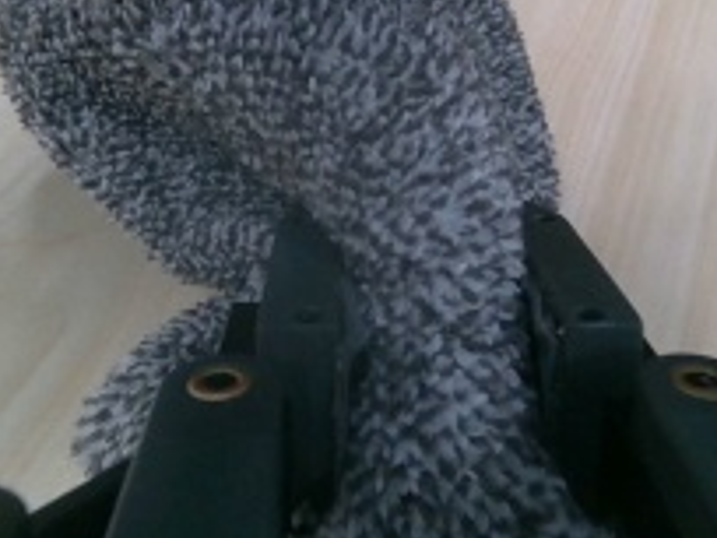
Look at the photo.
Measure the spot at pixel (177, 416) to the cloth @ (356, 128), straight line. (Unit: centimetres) ~4.1 cm.
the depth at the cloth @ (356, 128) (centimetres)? ~9.2 cm.
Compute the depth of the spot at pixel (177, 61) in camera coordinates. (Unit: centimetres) ~9.4 cm.
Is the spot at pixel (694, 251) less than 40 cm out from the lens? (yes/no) Yes.
